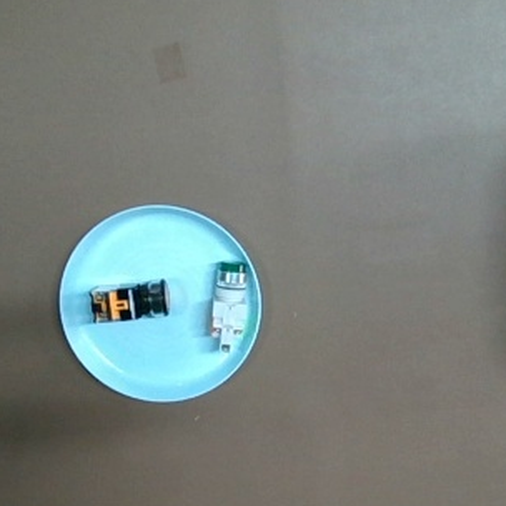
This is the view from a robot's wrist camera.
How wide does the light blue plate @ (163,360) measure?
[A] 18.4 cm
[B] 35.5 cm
A
